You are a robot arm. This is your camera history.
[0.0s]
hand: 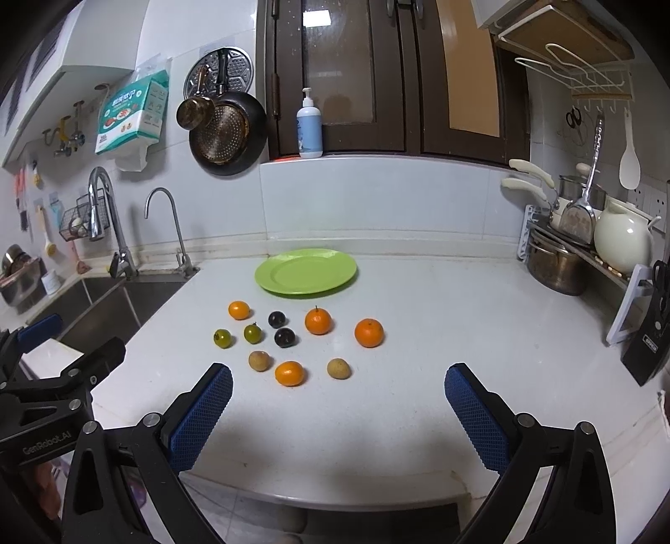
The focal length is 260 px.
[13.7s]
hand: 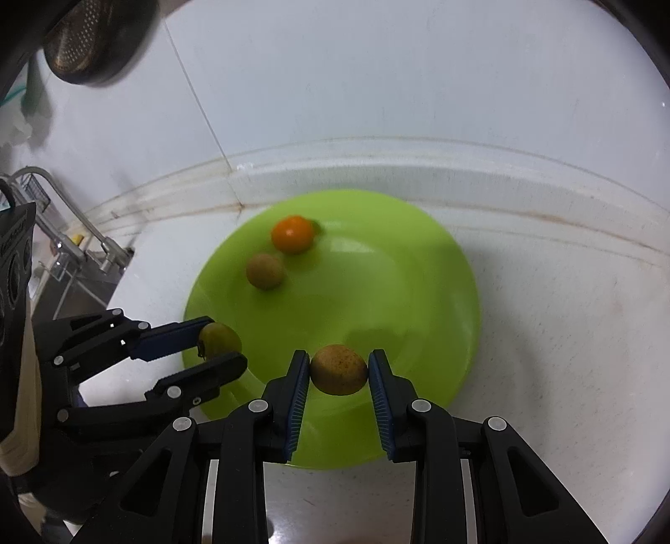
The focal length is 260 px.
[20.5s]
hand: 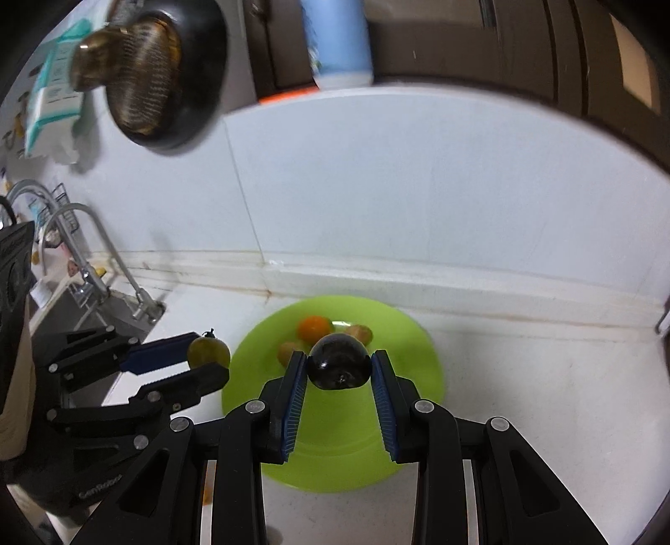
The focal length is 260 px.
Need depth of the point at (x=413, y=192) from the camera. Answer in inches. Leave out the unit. 9.0
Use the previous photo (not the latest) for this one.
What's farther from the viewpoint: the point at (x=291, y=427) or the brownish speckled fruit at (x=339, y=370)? brownish speckled fruit at (x=339, y=370)
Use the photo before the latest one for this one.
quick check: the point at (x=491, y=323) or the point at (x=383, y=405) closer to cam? point at (x=383, y=405)
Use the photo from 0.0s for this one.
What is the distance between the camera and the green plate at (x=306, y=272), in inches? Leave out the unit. 22.5
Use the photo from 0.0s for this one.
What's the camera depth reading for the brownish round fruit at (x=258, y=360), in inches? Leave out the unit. 12.3
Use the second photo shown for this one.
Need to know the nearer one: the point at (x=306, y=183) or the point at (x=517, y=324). point at (x=517, y=324)
